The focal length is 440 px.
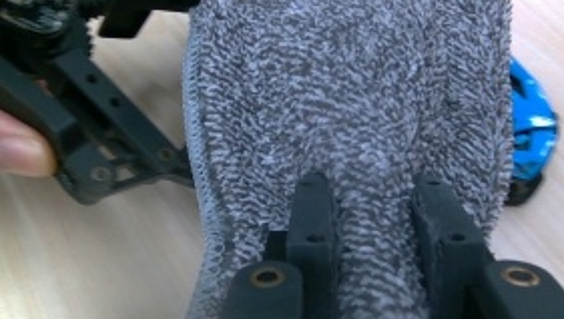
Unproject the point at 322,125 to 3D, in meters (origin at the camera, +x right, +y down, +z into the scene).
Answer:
(0.009, -0.007, 0.094)

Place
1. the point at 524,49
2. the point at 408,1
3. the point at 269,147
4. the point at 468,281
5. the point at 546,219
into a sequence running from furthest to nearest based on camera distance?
the point at 524,49 > the point at 546,219 > the point at 408,1 > the point at 269,147 > the point at 468,281

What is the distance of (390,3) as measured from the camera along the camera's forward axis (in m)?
0.116

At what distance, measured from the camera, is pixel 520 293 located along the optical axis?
0.187 ft

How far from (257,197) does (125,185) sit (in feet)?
0.245

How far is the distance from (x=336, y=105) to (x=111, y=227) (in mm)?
137

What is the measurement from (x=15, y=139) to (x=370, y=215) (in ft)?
0.367

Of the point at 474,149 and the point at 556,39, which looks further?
the point at 556,39

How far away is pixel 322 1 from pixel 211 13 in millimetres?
29

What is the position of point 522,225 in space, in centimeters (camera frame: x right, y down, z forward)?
(9.9, 2.7, 16.8)

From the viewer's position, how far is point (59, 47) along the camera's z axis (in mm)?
151

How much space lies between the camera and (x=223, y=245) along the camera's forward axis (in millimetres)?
91

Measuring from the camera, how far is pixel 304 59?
0.104 meters

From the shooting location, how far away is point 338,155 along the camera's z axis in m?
0.090

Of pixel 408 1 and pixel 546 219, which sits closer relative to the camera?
pixel 408 1

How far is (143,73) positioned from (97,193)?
0.109m

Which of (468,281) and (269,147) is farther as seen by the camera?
(269,147)

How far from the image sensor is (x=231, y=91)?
0.340ft

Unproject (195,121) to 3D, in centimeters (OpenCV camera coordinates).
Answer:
(-1.9, -0.9, 10.3)

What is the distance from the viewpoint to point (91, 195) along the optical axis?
146 mm

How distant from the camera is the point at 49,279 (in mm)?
189

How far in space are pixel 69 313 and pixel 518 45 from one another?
0.238m

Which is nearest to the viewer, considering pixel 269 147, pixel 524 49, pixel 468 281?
pixel 468 281
